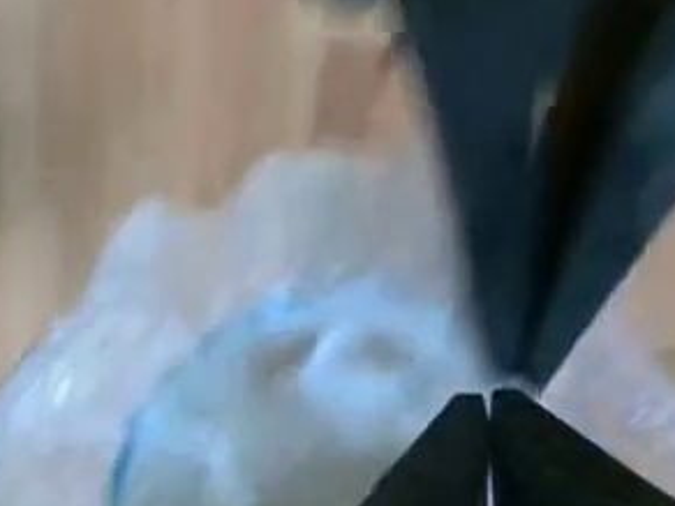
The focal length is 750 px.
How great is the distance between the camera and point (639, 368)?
9.19 inches

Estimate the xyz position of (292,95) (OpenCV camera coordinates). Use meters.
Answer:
(-0.013, -0.049, 0.243)

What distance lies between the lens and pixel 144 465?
22.5 cm

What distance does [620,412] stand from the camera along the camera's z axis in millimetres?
232

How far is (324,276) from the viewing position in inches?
9.33

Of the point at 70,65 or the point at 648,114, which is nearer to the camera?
the point at 648,114

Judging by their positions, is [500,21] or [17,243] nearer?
[500,21]

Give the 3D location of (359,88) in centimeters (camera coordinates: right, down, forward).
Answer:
(0.8, -5.2, 24.3)

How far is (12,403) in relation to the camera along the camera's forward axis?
23.5cm

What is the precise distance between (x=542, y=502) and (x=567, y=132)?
0.050 metres

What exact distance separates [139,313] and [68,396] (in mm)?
33

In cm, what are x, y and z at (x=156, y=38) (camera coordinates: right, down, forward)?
(-5.5, -6.6, 24.6)

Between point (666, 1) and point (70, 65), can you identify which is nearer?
point (666, 1)

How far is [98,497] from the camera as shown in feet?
0.734

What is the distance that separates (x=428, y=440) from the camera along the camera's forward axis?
0.083 meters

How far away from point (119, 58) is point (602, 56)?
18.7 cm

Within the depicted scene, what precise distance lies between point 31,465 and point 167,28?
0.139 m

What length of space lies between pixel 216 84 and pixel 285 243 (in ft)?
0.178

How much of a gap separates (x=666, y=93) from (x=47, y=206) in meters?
0.199

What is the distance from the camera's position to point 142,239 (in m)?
0.240

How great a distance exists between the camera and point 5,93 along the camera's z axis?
245 mm
